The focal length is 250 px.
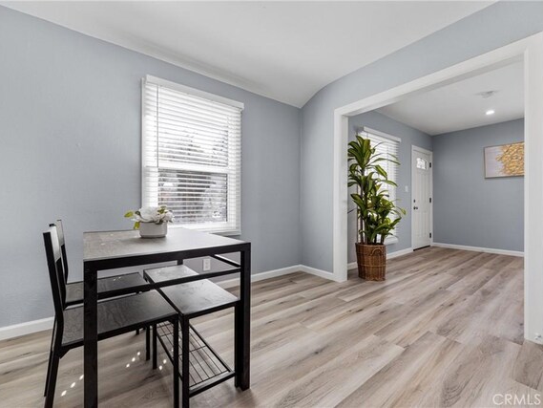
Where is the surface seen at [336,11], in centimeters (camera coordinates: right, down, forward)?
(54, -161, 213)

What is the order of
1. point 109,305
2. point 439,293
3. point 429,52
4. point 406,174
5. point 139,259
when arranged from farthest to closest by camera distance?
point 406,174, point 439,293, point 429,52, point 109,305, point 139,259

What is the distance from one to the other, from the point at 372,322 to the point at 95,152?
2.80m

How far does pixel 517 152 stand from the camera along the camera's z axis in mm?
4859

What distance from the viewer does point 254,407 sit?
1250 mm

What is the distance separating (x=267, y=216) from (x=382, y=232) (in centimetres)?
155

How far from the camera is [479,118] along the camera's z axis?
4808 millimetres

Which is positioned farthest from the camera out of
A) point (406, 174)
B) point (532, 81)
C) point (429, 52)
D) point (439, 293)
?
point (406, 174)

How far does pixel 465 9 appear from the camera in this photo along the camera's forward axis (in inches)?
83.0

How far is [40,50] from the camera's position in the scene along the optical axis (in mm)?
1944

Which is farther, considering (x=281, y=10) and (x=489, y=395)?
(x=281, y=10)

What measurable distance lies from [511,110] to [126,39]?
584cm

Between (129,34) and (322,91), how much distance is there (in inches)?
91.6

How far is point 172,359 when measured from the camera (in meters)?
1.23

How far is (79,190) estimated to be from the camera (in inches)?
82.0

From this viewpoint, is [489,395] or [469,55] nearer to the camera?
[489,395]

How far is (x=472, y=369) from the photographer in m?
1.58

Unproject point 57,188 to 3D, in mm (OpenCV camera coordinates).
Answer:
(-1731, -123, 1997)

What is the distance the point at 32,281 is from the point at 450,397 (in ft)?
9.48

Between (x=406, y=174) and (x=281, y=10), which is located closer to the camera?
(x=281, y=10)

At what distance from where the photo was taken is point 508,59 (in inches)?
78.4

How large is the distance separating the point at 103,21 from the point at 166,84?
2.08ft

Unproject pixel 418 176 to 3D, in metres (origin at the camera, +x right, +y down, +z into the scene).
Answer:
(3.18, -0.60, 5.54)
